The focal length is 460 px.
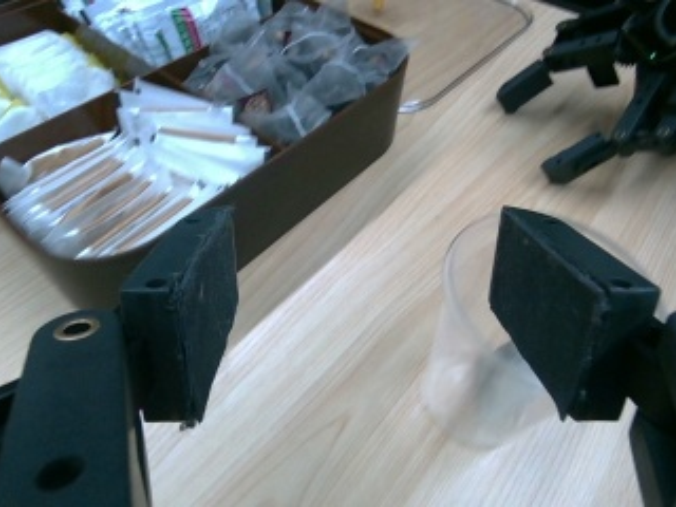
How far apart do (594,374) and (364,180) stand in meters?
0.25

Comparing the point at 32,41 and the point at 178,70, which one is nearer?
the point at 178,70

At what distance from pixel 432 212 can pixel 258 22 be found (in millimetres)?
182

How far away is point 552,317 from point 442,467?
14.2 centimetres

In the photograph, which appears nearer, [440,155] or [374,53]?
[374,53]

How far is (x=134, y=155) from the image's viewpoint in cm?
24.3

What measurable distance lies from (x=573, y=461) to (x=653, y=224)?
176 millimetres

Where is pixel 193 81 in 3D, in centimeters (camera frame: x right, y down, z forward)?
(-9.6, -11.4, 30.2)

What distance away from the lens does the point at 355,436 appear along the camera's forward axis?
0.689 ft

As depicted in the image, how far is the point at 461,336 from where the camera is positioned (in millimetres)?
148

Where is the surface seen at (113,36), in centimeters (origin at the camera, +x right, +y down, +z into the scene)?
(-16.1, -15.5, 32.5)

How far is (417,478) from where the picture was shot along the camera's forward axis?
7.89 inches

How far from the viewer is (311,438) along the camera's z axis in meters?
0.21

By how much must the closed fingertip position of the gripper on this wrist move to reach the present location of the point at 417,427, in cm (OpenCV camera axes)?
(2.8, 7.9, 10.2)

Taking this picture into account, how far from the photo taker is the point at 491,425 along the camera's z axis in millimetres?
176

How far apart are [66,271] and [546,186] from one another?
29.2 centimetres

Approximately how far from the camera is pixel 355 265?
10.60 inches

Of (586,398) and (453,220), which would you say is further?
(453,220)

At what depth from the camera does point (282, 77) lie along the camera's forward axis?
0.894ft

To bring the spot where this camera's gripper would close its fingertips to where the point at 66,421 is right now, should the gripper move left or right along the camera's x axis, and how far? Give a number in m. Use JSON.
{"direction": "left", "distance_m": 0.042}

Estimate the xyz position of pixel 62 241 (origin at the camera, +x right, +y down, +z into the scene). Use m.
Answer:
(-0.125, -0.005, 0.205)

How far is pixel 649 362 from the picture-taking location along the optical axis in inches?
2.84

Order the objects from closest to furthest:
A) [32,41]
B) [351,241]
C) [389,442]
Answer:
[389,442] → [351,241] → [32,41]

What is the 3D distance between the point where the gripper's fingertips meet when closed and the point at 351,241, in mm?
168

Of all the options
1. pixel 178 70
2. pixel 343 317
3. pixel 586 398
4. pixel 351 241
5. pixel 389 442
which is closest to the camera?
pixel 586 398

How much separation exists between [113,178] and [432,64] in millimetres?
293

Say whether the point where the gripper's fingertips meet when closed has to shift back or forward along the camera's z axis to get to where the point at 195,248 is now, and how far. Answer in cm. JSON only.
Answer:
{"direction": "back", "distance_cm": 2.5}
